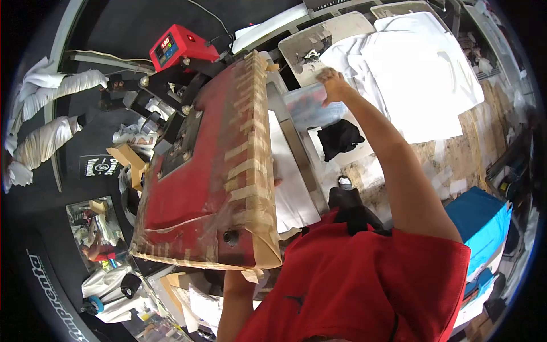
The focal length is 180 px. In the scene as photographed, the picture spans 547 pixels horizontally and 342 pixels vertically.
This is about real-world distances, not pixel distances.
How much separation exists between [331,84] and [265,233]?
0.48m

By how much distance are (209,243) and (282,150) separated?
0.39 m

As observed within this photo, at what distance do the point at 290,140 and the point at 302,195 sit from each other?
16.8 centimetres

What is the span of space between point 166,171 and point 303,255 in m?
0.35

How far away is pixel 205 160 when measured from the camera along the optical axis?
0.24 m

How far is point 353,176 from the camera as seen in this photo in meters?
1.28

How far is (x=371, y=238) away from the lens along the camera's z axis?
0.845 ft

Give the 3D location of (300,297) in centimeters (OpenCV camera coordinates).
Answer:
(4.5, 21.8, 23.5)

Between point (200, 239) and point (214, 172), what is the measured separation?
0.09m

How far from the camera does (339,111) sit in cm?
56.2

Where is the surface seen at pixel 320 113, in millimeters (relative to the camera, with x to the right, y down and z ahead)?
(160, -188, 582)

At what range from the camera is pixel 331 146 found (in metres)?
0.56

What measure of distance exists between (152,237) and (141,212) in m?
0.12

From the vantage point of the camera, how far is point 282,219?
564 mm

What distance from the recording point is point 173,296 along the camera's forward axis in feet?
4.22

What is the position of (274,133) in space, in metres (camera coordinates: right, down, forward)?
(0.001, -0.100, 0.520)

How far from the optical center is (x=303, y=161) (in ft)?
1.66

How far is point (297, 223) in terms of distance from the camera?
55.0 centimetres
